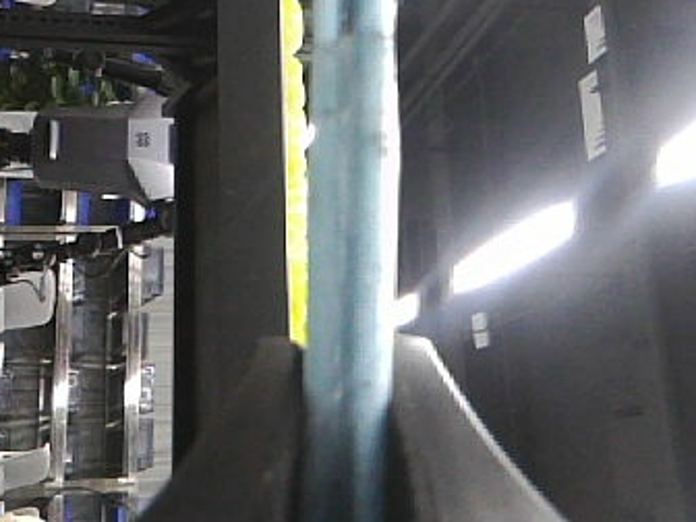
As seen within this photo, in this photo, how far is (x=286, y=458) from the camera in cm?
9.1

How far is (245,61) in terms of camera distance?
5.170 ft

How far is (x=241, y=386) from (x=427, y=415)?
1.9 cm

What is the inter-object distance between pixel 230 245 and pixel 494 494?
1.431 metres

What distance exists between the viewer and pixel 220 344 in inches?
59.16

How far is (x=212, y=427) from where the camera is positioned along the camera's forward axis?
9.5 cm

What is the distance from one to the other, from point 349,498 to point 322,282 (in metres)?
0.024

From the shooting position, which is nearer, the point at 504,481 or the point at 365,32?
the point at 504,481

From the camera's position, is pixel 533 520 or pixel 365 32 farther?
pixel 365 32

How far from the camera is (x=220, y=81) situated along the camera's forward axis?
1568 millimetres

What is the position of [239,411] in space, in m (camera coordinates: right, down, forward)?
(-0.010, 0.014, 0.098)

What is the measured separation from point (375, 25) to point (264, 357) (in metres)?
0.044

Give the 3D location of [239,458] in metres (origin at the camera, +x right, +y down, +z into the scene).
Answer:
(-0.009, 0.017, 0.090)

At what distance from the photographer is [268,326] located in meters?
1.513

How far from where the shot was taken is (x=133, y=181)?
3098 mm

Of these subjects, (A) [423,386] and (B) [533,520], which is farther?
(A) [423,386]

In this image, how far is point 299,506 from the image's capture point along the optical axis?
112mm

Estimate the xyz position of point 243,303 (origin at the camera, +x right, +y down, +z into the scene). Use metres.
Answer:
(-0.154, 0.062, 1.522)

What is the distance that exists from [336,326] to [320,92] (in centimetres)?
3.0

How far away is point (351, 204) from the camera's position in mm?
120
